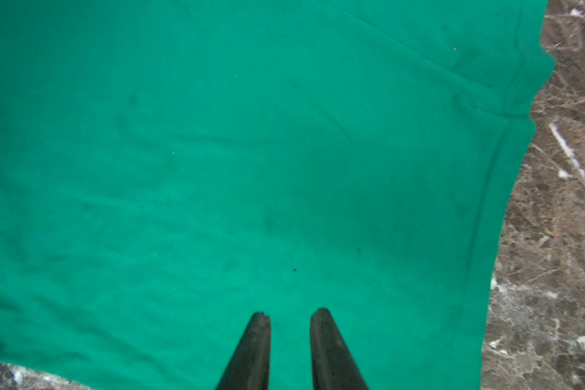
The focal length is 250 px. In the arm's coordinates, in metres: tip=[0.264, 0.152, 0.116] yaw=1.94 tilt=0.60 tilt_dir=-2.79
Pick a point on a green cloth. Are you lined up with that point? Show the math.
Green cloth: pixel (223, 140)
Spot straight below the gripper: (289, 269)
Offset right in the image ≈ -0.056 m
Offset up in the image ≈ 0.097 m
Image right, in the arm's axes = (cos(yaw), sin(yaw)) = (cos(1.94), sin(1.94)) = (-0.361, 0.933)
Image up, in the arm's axes = (-sin(yaw), cos(yaw)) = (-0.933, -0.361)
Move = offset right × image right + offset up × image up = -0.056 × (-0.361, 0.933) + 0.097 × (-0.933, -0.361) = (-0.070, -0.087) m
Target = tip + move = (0.264, 0.152) + (-0.070, -0.087) = (0.194, 0.065) m
Length of the move = √((-0.070)² + (-0.087)²) = 0.112 m
Lined up (within 0.02 m)? 0.112 ≥ 0.02, so no
